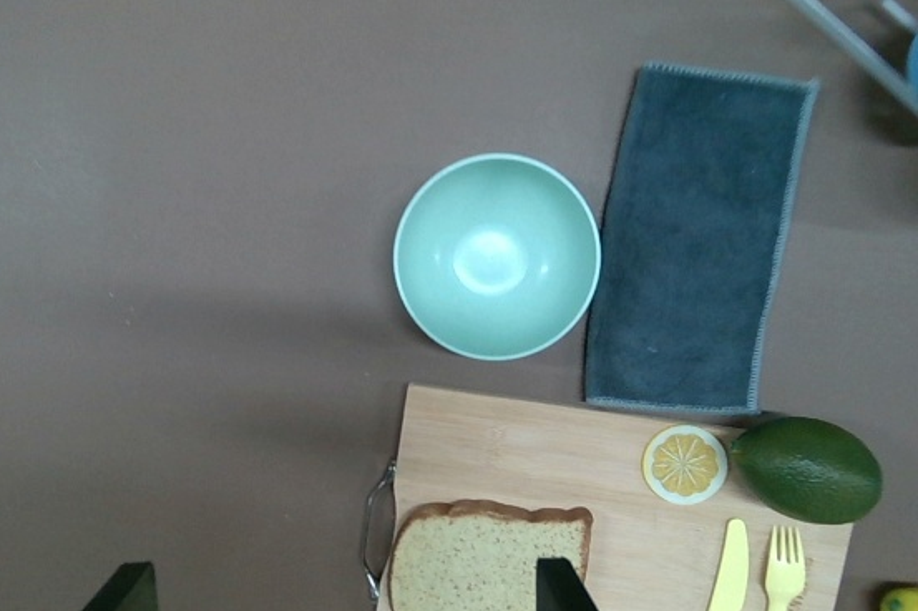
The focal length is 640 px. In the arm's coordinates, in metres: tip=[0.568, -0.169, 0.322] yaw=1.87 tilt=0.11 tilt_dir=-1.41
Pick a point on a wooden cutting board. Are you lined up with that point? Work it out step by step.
Wooden cutting board: pixel (528, 455)
Spot straight below the gripper: (420, 370)
Error right in the image ≈ 0.079 m
Error up in the image ≈ -0.062 m
Image right, in the arm's axes = (cos(yaw), sin(yaw)) = (cos(1.87), sin(1.87)) = (-0.295, 0.956)
Image up, in the arm's axes = (-sin(yaw), cos(yaw)) = (-0.956, -0.295)
Move = error right × image right + error up × image up = 0.079 × (-0.295, 0.956) + (-0.062) × (-0.956, -0.295) = (0.036, 0.094) m
Goal = tip + move = (0.568, -0.169) + (0.036, 0.094) = (0.604, -0.075) m
Length of the move = √(0.036² + 0.094²) = 0.101 m
Lined up (within 0.02 m)? 0.101 ≥ 0.02, so no
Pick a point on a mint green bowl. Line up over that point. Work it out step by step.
Mint green bowl: pixel (495, 241)
Spot straight below the gripper: (420, 370)
Error right in the image ≈ 0.054 m
Error up in the image ≈ 0.094 m
Image right, in the arm's axes = (cos(yaw), sin(yaw)) = (cos(1.87), sin(1.87)) = (-0.295, 0.956)
Image up, in the arm's axes = (-sin(yaw), cos(yaw)) = (-0.956, -0.295)
Move = error right × image right + error up × image up = 0.054 × (-0.295, 0.956) + 0.094 × (-0.956, -0.295) = (-0.106, 0.024) m
Goal = tip + move = (0.568, -0.169) + (-0.106, 0.024) = (0.462, -0.145) m
Length of the move = √((-0.106)² + 0.024²) = 0.109 m
Lined up to begin with (within 0.02 m)? 0.109 ≥ 0.02, so no
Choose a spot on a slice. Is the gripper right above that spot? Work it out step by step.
Slice: pixel (465, 557)
Spot straight below the gripper: (420, 370)
Error right in the image ≈ 0.034 m
Error up in the image ≈ -0.135 m
Image right, in the arm's axes = (cos(yaw), sin(yaw)) = (cos(1.87), sin(1.87)) = (-0.295, 0.956)
Image up, in the arm's axes = (-sin(yaw), cos(yaw)) = (-0.956, -0.295)
Move = error right × image right + error up × image up = 0.034 × (-0.295, 0.956) + (-0.135) × (-0.956, -0.295) = (0.119, 0.072) m
Goal = tip + move = (0.568, -0.169) + (0.119, 0.072) = (0.687, -0.097) m
Length of the move = √(0.119² + 0.072²) = 0.139 m
Lined up (within 0.02 m)? 0.139 ≥ 0.02, so no
